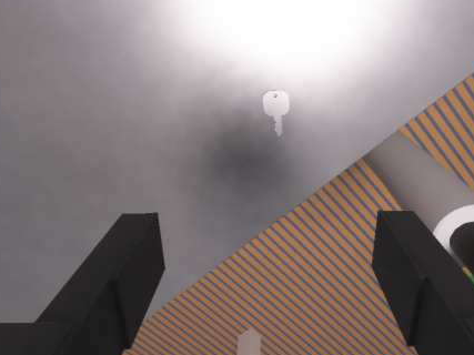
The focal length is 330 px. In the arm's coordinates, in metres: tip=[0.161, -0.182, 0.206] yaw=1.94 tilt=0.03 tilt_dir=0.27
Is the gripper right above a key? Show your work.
Key: pixel (276, 107)
Going straight down, the gripper lands at: (267, 91)
Error right in the picture ≈ 0.010 m
Error up in the picture ≈ -0.017 m
Picture right, in the arm's axes = (cos(yaw), sin(yaw)) = (cos(1.94), sin(1.94)) = (-0.361, 0.933)
Picture up, in the arm's axes = (-sin(yaw), cos(yaw)) = (-0.933, -0.361)
Move = error right × picture right + error up × picture up = 0.010 × (-0.361, 0.933) + (-0.017) × (-0.933, -0.361) = (0.012, 0.015) m
New position = tip + move = (0.161, -0.182) + (0.012, 0.015) = (0.173, -0.167) m
Distance to move = √(0.012² + 0.015²) = 0.019 m
Lined up (within 0.02 m)? 0.019 < 0.02, so yes
